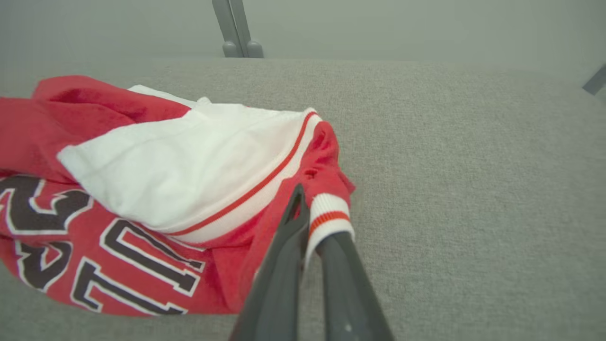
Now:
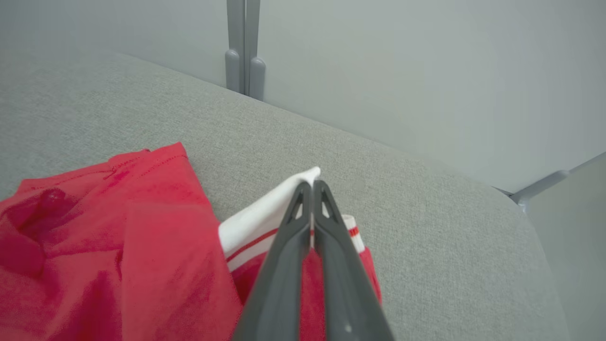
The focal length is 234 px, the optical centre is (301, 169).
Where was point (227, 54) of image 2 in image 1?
[224, 46]
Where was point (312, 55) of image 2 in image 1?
[301, 17]
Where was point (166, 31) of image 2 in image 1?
[168, 46]
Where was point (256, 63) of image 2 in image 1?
[252, 45]
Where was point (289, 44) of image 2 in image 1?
[276, 14]
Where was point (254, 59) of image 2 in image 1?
[250, 43]
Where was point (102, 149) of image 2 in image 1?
hidden
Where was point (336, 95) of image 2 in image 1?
[337, 51]
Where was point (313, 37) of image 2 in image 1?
out of view
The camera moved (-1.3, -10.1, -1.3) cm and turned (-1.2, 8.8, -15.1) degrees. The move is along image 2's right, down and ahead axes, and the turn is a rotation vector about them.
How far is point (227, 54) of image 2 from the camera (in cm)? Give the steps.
Match in image 1: (224, 46)
Lens distortion: small
Corrected for the turn = (224, 46) rotated by (1.2, -8.8, 15.1) degrees = (220, 11)
Parallax in y = 11 - 54 = -43 px
Pixels from centre = 11 - 169 = -158 px
Depth = (focal length * move down - pixels from centre * move ahead) / parallax = (234 * (-10.1) - (-158) * (-1.3)) / (-43) = (-2363.4 - 205.4) / (-43) = -2568.8 / (-43) = 59.7 cm
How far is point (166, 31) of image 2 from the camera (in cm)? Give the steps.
Match in image 1: (168, 46)
Lens distortion: small
Corrected for the turn = (168, 46) rotated by (1.2, -8.8, 15.1) degrees = (157, -12)
Parallax in y = -12 - 31 = -43 px
Pixels from centre = -12 - 169 = -181 px
Depth = (focal length * move down - pixels from centre * move ahead) / parallax = (234 * (-10.1) - (-181) * (-1.3)) / (-43) = (-2363.4 - 235.3) / (-43) = -2598.7 / (-43) = 60.4 cm
